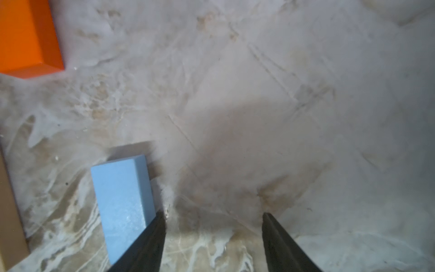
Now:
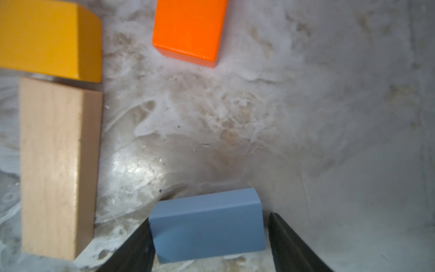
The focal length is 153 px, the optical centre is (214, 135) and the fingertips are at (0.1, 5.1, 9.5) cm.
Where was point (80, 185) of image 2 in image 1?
out of view
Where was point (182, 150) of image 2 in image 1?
[69, 142]
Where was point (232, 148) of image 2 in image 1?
[105, 121]
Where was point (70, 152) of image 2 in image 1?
out of view
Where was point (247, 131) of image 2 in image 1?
[110, 103]
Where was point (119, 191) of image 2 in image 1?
[35, 200]
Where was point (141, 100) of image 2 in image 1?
[24, 119]
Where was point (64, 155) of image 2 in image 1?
out of view
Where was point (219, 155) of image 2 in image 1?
[99, 132]
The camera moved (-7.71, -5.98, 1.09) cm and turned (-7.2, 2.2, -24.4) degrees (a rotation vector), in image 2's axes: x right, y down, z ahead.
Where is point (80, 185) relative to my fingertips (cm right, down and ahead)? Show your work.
Same point in image 1: out of view, so can't triangulate
Depth by eye ~ 8.0 cm
Right of the camera = (x - centre x) * depth / focal length = (80 - 214) * 8.0 / 153 = -7.0 cm
Down from the camera = (y - centre y) * depth / focal length = (185 - 135) * 8.0 / 153 = 2.6 cm
From the fingertips = (right, down, depth) - fingertips = (-7.0, 2.6, 8.0) - (0.1, 5.1, 9.5) = (-7.1, -2.5, -1.5) cm
Would closing now pinch that exact spot? no
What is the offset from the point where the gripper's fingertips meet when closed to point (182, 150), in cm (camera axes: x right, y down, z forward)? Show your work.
Same point in image 1: (69, 142)
Lens distortion: small
Without the rotation = (69, 142) rotated by (7.2, -2.2, 24.4) degrees = (68, 57)
Shift in x = 68 - 182 = -114 px
Pixels from centre = 68 - 214 = -146 px
Depth = (focal length * move right - pixels from centre * move ahead) / shift = (153 * (-7.71) - (-146) * 1.09) / (-114) = (-1179.63 - (-159.14)) / (-114) = -1020.49 / (-114) = 9.0 cm
Right of the camera = (x - centre x) * depth / focal length = (182 - 214) * 9.0 / 153 = -1.9 cm
Down from the camera = (y - centre y) * depth / focal length = (150 - 135) * 9.0 / 153 = 0.9 cm
From the fingertips = (right, down, depth) - fingertips = (-1.9, 0.9, 9.0) - (0.1, 5.1, 9.5) = (-2.0, -4.2, -0.5) cm
Would closing now pinch that exact spot? no
